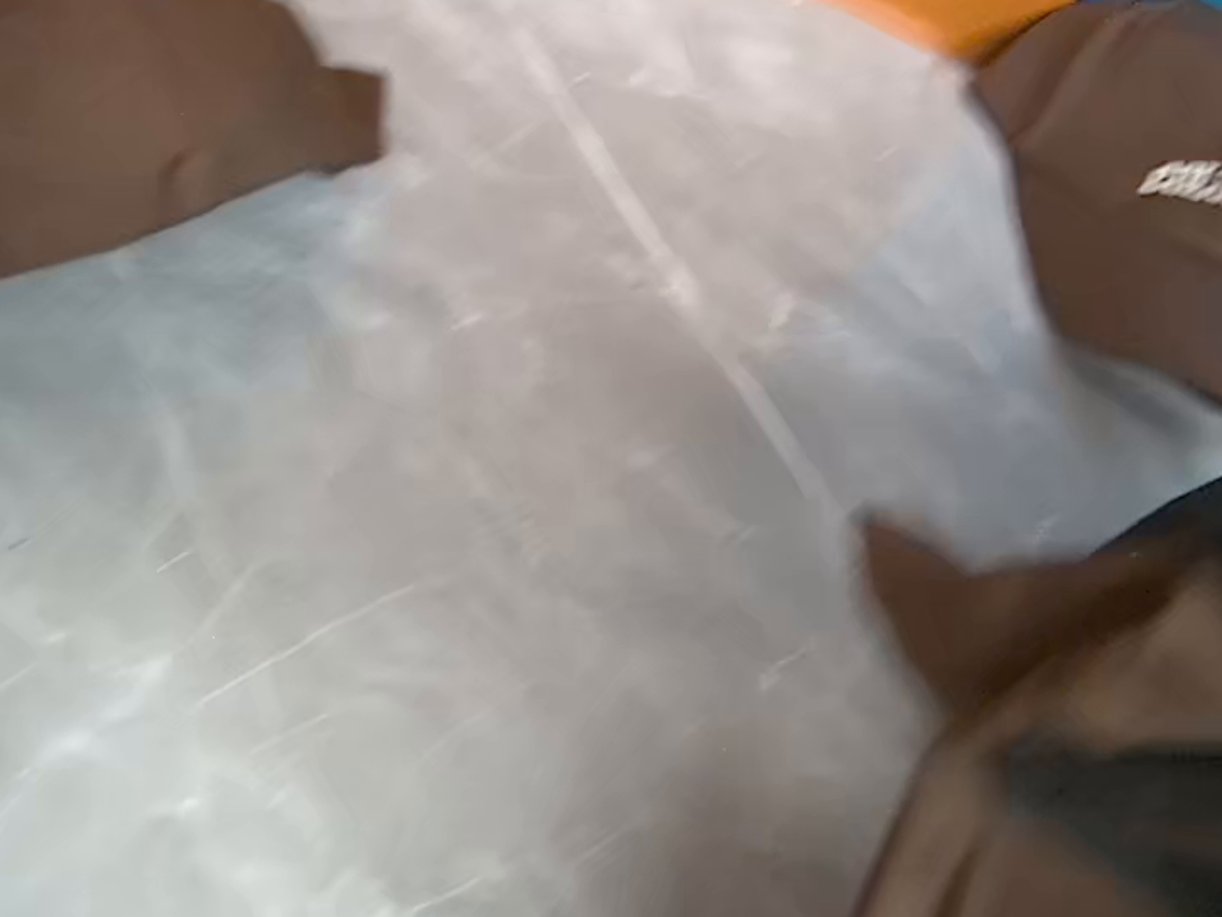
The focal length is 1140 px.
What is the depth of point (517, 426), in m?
0.410
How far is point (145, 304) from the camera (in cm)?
37.7
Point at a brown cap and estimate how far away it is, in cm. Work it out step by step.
Pixel: (1173, 127)
Edges: (1088, 346), (1200, 4)
Size in pixels = sqrt((1200 - 1088)^2 + (346 - 4)^2) = 360 px
True size: about 18.0 cm
Depth = focal length * true size / size in pixels = 1140 * 18.0 / 360 = 57.0 cm
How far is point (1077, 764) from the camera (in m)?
0.209
